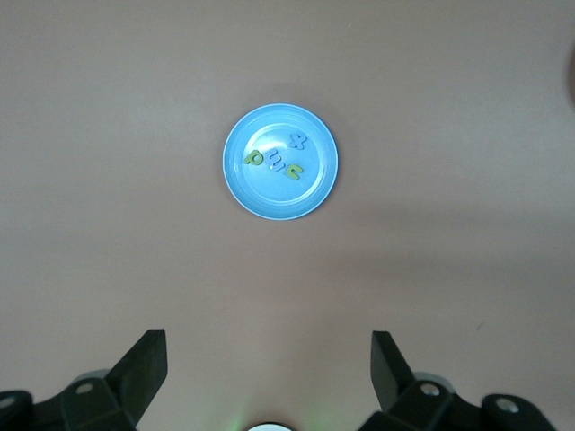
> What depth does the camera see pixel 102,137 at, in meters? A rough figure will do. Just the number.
0.62
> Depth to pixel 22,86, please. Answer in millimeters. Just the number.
608
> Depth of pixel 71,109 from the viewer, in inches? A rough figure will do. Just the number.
24
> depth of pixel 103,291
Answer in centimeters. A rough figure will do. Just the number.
67
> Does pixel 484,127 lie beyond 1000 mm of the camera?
no
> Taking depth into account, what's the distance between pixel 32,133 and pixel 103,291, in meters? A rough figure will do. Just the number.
0.32
